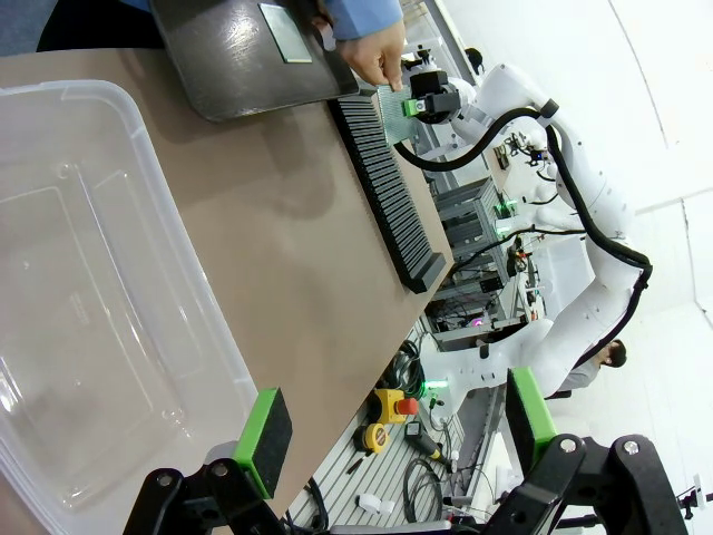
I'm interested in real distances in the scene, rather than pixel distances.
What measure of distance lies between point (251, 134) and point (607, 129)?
4.007 m

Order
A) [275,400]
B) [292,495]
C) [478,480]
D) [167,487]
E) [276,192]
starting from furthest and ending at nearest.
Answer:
[478,480]
[276,192]
[292,495]
[275,400]
[167,487]

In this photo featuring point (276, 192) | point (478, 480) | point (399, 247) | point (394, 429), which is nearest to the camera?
point (276, 192)

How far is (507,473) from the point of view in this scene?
4.213ft

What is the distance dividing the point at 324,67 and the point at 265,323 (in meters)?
0.483

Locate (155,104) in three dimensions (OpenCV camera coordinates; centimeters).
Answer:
(-24.2, -20.3, 41.5)

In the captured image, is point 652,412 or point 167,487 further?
point 652,412

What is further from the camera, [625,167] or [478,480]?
[625,167]

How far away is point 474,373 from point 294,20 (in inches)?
35.96

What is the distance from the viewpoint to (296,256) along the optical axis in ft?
1.912

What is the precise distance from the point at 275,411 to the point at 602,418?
3751mm

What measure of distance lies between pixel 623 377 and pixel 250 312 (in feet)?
12.978

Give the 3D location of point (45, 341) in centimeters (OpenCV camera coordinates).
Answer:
(-25.9, 5.7, 26.2)

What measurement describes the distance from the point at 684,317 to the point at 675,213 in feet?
3.793

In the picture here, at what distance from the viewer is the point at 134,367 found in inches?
13.02

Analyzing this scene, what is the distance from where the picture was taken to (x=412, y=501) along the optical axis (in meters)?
0.928

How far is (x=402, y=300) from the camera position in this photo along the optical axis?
84.0 cm

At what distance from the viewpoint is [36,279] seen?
26.6 centimetres

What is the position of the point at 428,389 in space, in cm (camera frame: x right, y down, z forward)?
(19.2, 31.0, 104.0)

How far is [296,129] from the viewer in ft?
2.160

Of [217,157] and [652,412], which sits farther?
[652,412]

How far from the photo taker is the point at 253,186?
1.759ft

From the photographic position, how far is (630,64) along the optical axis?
291.2cm
